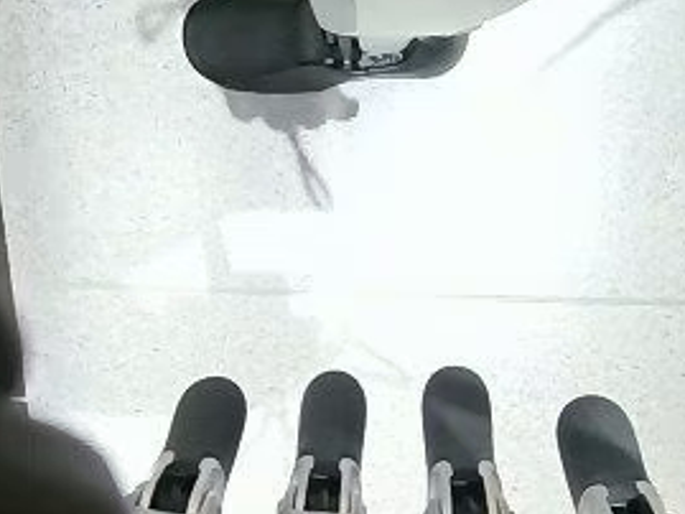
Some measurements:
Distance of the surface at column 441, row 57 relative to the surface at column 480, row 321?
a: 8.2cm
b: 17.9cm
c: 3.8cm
b
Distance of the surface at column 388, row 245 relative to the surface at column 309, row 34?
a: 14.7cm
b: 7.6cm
a
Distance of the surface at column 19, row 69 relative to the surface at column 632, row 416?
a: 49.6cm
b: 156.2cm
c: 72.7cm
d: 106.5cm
a
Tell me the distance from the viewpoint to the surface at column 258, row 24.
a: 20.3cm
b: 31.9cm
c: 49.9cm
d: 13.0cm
c
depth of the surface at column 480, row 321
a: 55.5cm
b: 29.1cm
a
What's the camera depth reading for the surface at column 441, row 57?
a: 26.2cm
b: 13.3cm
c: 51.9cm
c
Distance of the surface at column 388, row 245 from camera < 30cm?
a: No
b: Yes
a
